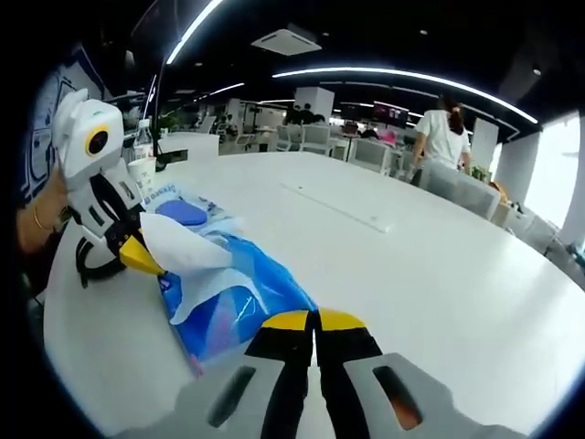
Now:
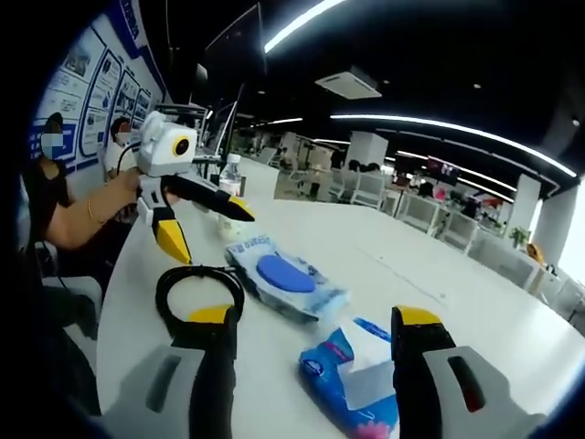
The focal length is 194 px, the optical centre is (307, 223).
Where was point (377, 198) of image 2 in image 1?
[324, 147]
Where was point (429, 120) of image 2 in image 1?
[374, 68]
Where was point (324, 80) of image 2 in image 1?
[260, 41]
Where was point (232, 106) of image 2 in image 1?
[153, 81]
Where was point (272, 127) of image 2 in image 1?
[216, 97]
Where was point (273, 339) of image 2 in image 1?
hidden
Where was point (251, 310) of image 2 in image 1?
hidden
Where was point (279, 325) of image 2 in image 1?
hidden
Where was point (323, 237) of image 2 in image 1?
[239, 179]
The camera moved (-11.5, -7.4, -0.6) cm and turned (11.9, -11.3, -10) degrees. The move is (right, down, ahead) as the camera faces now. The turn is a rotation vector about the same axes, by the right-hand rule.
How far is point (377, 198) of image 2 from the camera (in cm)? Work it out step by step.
In image 1: (324, 147)
Lens distortion: small
Corrected for the turn = (324, 147) rotated by (-11.9, 11.3, 10) degrees = (371, 196)
Shift in x = 371 - 377 = -6 px, too small to triangulate
Depth by eye: about 319.5 cm
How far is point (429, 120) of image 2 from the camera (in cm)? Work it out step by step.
In image 1: (374, 68)
Lens distortion: too large to triangulate
Depth by eye: about 329.7 cm
